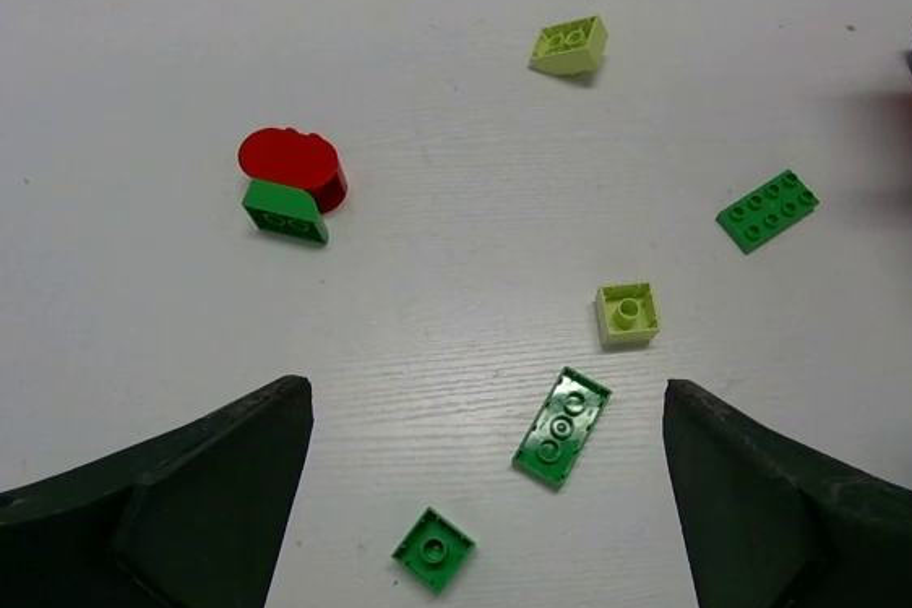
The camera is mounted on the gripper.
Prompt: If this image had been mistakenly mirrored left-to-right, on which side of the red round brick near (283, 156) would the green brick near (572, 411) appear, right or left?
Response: left

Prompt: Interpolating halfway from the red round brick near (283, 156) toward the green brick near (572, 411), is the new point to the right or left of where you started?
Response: right

